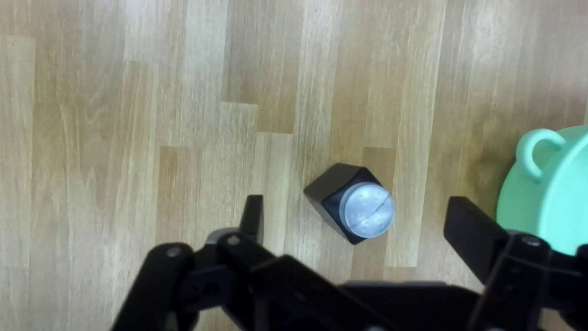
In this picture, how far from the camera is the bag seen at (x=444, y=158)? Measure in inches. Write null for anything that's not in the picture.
null

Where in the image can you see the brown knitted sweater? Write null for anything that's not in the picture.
null

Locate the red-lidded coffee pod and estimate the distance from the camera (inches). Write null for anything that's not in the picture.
null

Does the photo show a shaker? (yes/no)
Yes.

